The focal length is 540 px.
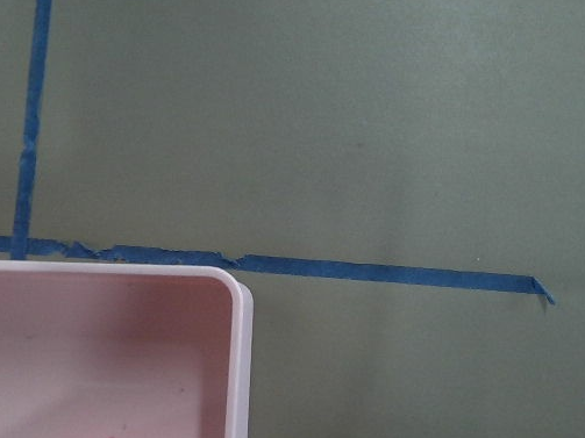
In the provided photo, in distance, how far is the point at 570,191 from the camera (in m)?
0.316

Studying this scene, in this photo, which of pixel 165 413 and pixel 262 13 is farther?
pixel 262 13

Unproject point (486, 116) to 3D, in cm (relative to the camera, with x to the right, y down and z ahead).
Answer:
(11.6, -6.1, 32.3)

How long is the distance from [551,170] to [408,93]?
96 mm

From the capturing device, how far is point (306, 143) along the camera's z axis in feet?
1.077

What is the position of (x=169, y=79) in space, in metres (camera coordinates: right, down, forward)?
(-0.077, -0.087, 0.337)

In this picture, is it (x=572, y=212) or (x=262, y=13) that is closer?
(x=572, y=212)

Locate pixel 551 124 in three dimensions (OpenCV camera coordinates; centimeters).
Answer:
(15.4, -5.6, 32.0)

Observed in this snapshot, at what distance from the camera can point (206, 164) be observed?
331 mm

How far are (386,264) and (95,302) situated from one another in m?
0.176

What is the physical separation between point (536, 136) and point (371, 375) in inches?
6.79

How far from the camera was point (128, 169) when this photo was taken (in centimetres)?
33.3

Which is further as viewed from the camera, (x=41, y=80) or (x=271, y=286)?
(x=41, y=80)

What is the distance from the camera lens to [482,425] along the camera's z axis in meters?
0.307

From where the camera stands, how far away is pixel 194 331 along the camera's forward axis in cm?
31.9

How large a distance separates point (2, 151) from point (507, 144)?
0.311 meters

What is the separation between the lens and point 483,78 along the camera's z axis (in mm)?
325

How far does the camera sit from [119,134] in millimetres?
336

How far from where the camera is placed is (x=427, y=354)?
1.025 feet

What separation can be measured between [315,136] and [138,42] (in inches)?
5.00

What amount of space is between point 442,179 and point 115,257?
0.667 ft
